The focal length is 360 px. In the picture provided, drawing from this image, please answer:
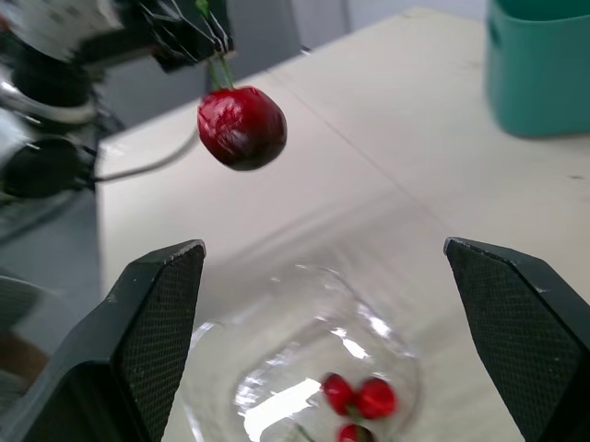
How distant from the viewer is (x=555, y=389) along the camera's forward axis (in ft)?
0.200

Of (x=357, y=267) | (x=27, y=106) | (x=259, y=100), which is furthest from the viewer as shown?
(x=357, y=267)

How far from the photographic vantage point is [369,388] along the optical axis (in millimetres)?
275

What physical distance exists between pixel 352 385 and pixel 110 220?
0.427 m

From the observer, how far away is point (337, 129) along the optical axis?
21.74 inches

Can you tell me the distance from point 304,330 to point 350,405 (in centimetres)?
8.5

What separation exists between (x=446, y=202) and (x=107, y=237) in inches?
17.98

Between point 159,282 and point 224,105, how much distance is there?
101mm

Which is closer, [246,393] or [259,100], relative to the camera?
[259,100]

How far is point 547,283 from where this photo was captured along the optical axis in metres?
0.068

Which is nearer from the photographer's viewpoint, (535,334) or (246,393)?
(535,334)

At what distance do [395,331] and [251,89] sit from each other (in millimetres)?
250

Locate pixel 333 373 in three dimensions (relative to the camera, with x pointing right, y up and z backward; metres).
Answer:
(0.032, -0.124, -0.295)

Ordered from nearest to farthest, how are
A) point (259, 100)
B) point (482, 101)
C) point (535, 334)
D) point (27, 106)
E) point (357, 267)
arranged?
1. point (535, 334)
2. point (259, 100)
3. point (27, 106)
4. point (357, 267)
5. point (482, 101)

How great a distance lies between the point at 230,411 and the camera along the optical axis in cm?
30.9

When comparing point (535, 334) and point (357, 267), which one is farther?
point (357, 267)

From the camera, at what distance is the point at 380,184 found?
450 millimetres

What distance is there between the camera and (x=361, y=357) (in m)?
0.310

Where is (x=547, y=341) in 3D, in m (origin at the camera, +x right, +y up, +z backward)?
(0.045, -0.021, -0.063)

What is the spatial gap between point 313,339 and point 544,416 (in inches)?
11.12

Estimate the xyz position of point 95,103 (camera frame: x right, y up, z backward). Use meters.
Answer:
(-0.168, 0.101, -0.303)

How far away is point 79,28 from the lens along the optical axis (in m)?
0.238

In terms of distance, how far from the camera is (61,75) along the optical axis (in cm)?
25.7
